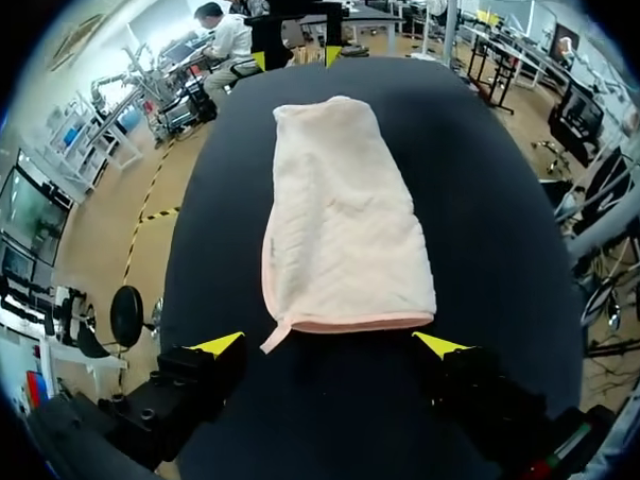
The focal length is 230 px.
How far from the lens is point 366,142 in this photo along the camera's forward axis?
286 mm

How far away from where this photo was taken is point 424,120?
358mm

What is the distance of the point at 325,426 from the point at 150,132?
3646mm

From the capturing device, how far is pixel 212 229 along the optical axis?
324 millimetres

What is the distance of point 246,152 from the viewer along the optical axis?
38.7 centimetres

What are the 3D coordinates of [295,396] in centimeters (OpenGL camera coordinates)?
(-2.9, -17.7, -20.9)

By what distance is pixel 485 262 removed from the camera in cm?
23.5

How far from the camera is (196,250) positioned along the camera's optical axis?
314 millimetres

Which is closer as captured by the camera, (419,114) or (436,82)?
(419,114)

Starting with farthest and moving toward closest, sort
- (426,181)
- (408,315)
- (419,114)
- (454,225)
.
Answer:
(419,114) → (426,181) → (454,225) → (408,315)

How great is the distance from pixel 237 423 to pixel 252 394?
0.052 meters

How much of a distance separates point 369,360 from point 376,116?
1.335 feet

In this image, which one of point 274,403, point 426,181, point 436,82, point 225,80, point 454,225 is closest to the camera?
point 274,403

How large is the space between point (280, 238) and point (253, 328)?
11.7 centimetres

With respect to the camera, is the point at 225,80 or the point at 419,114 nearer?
the point at 419,114

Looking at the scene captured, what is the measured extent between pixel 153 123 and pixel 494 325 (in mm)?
3258

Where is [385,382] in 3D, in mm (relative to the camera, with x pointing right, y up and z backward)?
(71, -155, -201)

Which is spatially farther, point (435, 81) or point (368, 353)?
point (435, 81)

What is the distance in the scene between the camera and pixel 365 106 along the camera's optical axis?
30.2 centimetres

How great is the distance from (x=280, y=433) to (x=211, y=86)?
2.091 m

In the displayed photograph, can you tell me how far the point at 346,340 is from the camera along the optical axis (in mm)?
229

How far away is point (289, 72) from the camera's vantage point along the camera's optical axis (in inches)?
20.89

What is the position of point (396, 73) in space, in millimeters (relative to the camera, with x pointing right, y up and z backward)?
(199, 449, -455)
